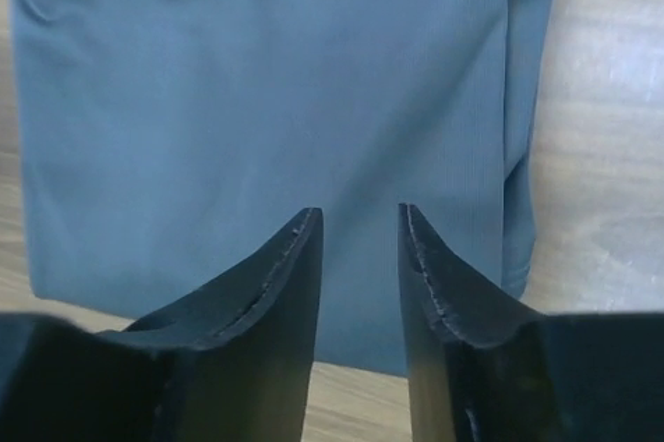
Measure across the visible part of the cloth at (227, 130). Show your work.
Physical span ≈ 23.8 cm
Edge pixels: (22, 147), (533, 107)
Apparent span = √((533 − 22)² + (147 − 107)²) = 513 px
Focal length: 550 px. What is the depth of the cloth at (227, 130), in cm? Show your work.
Depth = focal length × physical span / apparent span = 550 × 23.8 / 513 = 25.5 cm
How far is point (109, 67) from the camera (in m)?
0.251
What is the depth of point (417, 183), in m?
0.239
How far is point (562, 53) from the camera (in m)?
0.223
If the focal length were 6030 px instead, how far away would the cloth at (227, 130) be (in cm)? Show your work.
Depth = focal length × physical span / apparent span = 6030 × 23.8 / 513 = 279.8 cm
